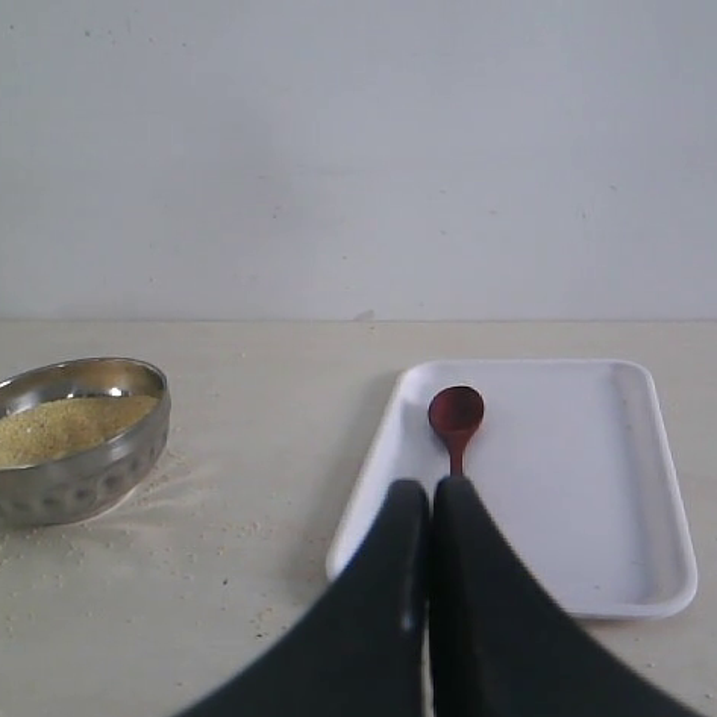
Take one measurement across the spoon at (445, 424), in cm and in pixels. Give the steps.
Actual span ≈ 3.3 cm
Edge pixels: (430, 419), (472, 435)
Span in the image = sqrt((472 - 430)^2 + (435 - 419)^2) = 45 px
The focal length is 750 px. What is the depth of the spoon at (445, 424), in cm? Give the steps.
Distance from the camera = focal length * actual span / span in the image = 750 * 3.3 / 45 = 55.0 cm
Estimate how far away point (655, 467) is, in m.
0.476
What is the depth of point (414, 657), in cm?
7.2
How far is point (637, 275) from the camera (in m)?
0.655
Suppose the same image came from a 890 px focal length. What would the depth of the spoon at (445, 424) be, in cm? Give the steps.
Distance from the camera = focal length * actual span / span in the image = 890 * 3.3 / 45 = 65.3 cm
